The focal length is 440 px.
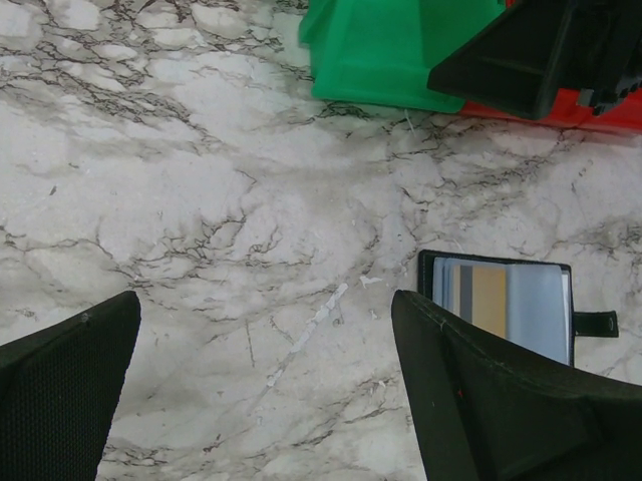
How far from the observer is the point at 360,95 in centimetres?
30.8

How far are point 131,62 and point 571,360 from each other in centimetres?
41.7

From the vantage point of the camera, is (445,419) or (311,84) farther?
(311,84)

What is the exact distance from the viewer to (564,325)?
380 millimetres

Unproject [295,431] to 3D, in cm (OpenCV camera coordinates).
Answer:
(-1.8, 13.1, 29.4)

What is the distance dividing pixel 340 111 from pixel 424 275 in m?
0.140

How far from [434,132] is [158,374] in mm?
278

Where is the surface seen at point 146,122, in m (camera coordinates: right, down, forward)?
(-0.115, -0.078, 0.278)

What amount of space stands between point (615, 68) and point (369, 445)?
0.272 metres

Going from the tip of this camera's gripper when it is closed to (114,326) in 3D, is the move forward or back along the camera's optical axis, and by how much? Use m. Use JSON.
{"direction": "back", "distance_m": 0.026}

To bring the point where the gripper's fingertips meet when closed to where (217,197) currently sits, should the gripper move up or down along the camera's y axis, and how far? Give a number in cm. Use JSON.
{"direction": "up", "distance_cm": 4.9}

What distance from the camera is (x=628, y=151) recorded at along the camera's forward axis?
0.451m

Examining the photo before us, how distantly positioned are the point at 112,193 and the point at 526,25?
0.839ft

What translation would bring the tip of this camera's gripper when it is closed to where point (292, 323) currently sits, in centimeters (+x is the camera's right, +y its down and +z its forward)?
(-0.1, 3.7, 15.4)

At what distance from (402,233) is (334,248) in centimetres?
5.9

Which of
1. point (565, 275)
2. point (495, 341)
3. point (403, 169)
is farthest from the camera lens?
point (565, 275)

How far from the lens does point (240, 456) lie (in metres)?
0.278

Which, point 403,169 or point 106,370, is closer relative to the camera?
point 106,370

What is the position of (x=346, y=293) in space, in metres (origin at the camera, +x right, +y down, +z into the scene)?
(0.018, 0.038, 0.320)

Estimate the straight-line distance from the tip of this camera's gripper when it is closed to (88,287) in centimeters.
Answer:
16.3

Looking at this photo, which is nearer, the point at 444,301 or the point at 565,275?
the point at 444,301

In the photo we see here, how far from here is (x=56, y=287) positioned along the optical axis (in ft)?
0.812

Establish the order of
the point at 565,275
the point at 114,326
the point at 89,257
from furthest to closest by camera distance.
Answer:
1. the point at 565,275
2. the point at 89,257
3. the point at 114,326

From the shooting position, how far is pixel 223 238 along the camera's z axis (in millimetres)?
289

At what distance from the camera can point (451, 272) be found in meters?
0.340

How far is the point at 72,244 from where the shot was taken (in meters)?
0.253

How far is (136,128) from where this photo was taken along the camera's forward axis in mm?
275
